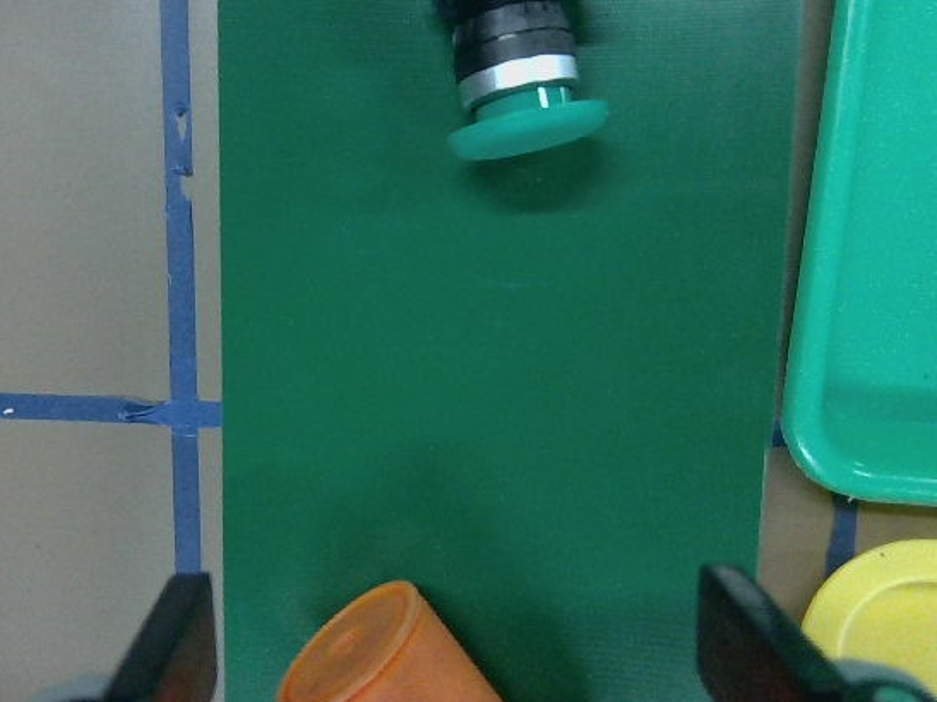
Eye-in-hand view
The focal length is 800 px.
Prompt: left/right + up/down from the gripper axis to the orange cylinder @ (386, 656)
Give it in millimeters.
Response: Left by 13 millimeters and down by 32 millimeters

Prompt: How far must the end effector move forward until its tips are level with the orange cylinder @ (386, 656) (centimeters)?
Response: 3 centimeters

